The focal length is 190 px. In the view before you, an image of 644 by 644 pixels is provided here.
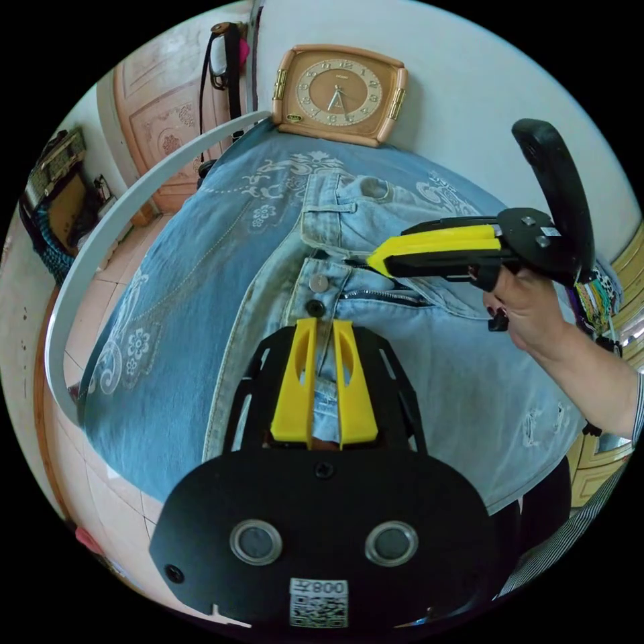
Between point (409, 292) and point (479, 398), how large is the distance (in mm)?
200

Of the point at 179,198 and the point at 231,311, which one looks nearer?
the point at 231,311

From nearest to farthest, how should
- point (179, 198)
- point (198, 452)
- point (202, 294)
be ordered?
1. point (198, 452)
2. point (202, 294)
3. point (179, 198)

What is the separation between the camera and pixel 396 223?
10.95 inches

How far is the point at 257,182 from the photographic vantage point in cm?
33.7

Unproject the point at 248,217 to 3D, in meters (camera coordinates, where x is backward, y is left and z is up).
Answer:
(-0.294, 0.138, 0.199)

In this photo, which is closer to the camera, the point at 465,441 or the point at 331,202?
the point at 465,441

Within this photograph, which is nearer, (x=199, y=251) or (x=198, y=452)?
(x=198, y=452)

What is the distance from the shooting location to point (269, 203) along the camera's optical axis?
31.1 cm

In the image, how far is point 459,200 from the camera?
45.6 centimetres

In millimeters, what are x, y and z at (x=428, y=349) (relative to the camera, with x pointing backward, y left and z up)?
(-241, -147, -31)

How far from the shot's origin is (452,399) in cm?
21.8

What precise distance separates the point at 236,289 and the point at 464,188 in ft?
2.946

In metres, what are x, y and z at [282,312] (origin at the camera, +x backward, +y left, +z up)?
(-0.227, 0.051, 0.018)

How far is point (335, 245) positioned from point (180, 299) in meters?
0.242

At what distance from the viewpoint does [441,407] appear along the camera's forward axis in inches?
8.43

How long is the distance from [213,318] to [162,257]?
0.581 ft

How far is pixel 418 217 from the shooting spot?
31.1 cm

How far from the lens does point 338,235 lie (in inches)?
10.82

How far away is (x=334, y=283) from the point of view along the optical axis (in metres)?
0.244

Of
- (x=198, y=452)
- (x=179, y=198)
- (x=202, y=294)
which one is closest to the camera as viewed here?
(x=198, y=452)

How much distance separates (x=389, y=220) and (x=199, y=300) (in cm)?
32.1

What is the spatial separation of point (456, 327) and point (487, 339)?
2.93 inches
